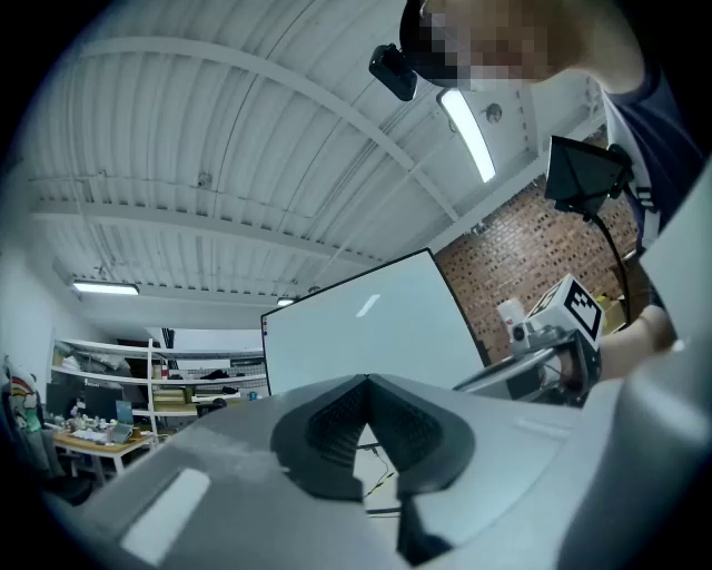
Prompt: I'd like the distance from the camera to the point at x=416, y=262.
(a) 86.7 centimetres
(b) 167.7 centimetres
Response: (a)

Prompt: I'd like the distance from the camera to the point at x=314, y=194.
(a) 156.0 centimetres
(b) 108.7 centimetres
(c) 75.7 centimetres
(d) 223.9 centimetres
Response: (a)

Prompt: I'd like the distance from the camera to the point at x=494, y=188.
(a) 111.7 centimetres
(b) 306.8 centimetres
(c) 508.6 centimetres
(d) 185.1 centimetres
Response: (d)

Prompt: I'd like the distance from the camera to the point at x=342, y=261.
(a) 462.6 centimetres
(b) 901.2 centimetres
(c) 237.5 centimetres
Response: (c)

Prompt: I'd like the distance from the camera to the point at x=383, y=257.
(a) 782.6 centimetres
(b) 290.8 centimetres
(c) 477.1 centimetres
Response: (b)

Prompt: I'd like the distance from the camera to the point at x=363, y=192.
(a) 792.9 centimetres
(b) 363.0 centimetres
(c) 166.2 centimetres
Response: (c)

